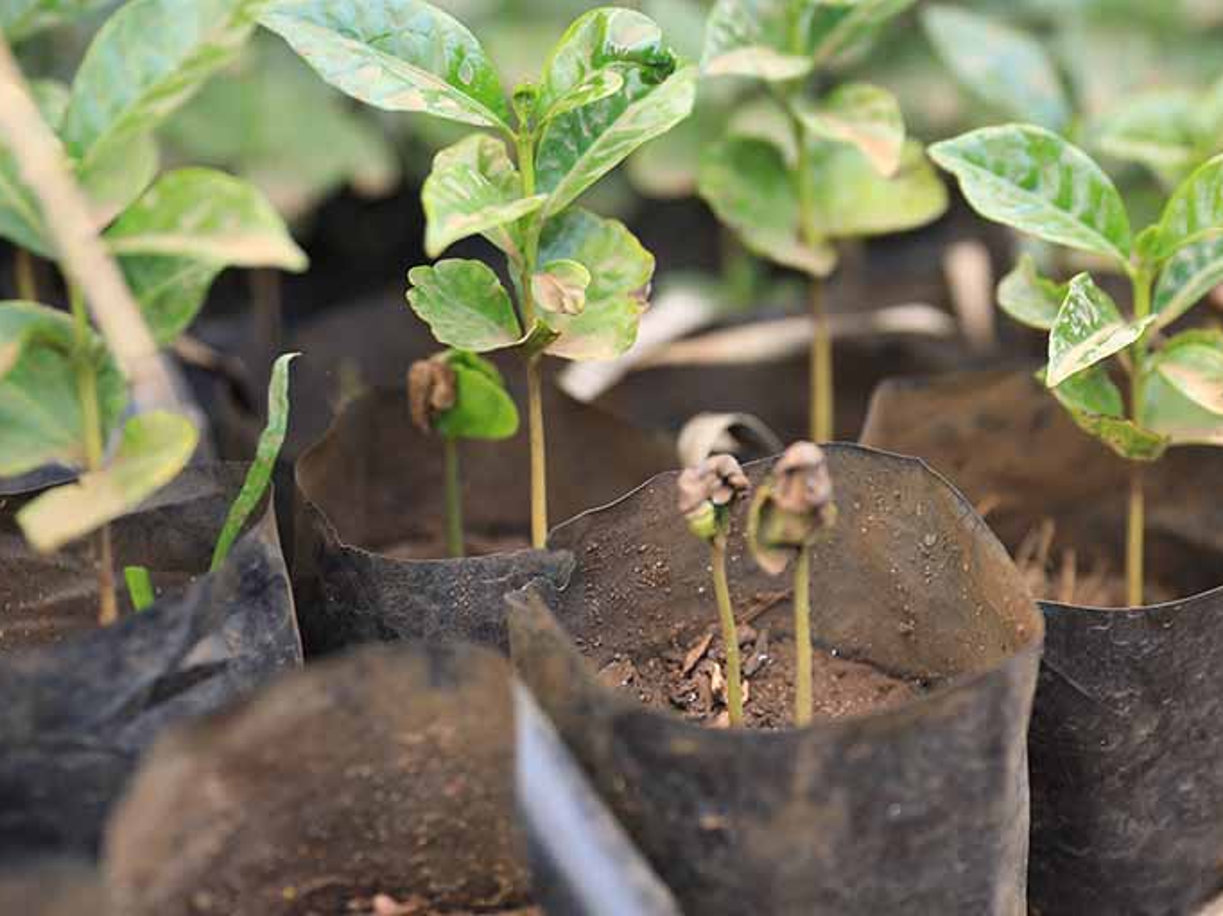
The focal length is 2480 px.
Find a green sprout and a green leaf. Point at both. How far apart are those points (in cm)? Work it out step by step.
Green sprout: at (800, 110), depth ~ 62.5 cm
Green leaf: at (393, 52), depth ~ 54.5 cm
Offset across the image ~ 8.8 cm
Depth offset = 62.5 - 54.5 = 8.0 cm
Distance = sqrt(offset across the image**2 + depth offset**2) = sqrt(8.8**2 + 8.0**2) = 11.9 cm
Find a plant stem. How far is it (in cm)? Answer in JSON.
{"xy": [94, 441], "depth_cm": 52.0}
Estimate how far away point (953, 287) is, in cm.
78.9
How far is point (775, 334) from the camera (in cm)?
75.6
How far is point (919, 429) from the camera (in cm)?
64.7
